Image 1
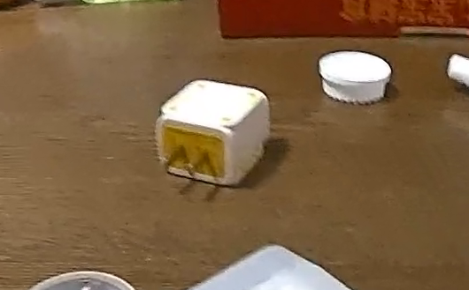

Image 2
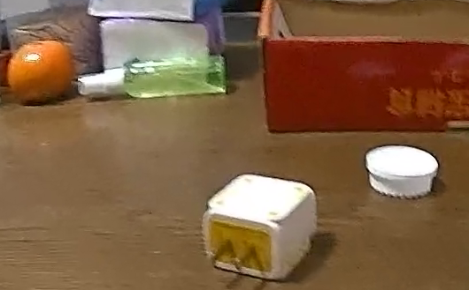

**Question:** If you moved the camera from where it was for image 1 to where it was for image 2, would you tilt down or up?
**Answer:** up

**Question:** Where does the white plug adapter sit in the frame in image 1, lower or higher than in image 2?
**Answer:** higher

